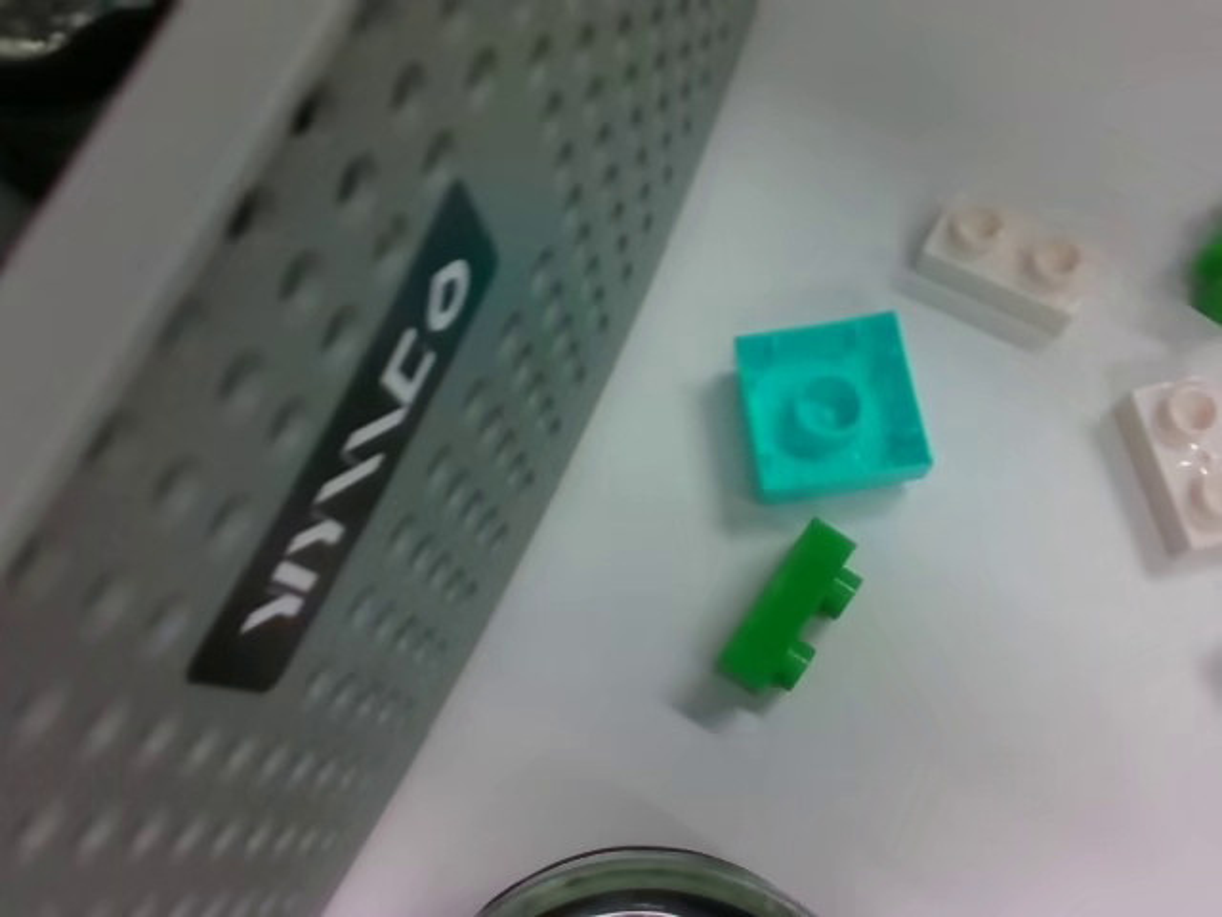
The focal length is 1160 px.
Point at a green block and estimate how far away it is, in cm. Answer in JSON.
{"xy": [766, 654], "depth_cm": 19.9}
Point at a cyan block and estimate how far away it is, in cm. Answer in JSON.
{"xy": [829, 396], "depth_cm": 21.9}
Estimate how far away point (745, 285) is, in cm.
23.7
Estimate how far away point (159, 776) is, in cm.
11.4
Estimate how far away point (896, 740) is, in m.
0.208
